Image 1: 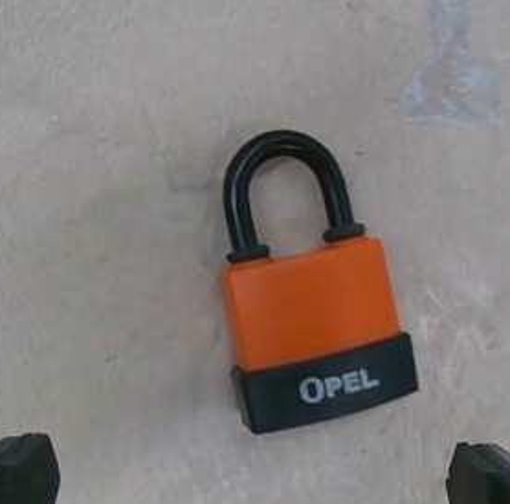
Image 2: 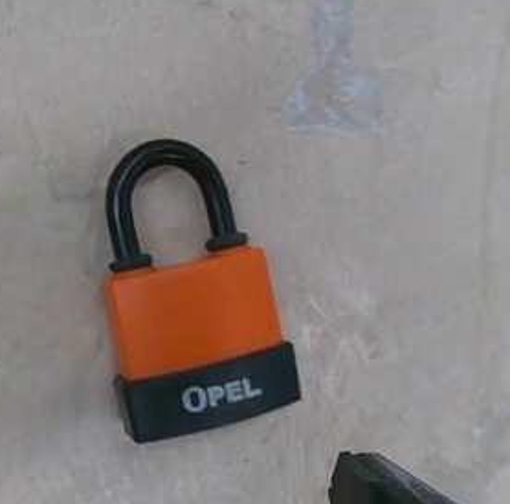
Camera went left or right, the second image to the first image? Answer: left
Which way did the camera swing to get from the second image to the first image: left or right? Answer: left
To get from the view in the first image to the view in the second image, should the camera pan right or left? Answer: right
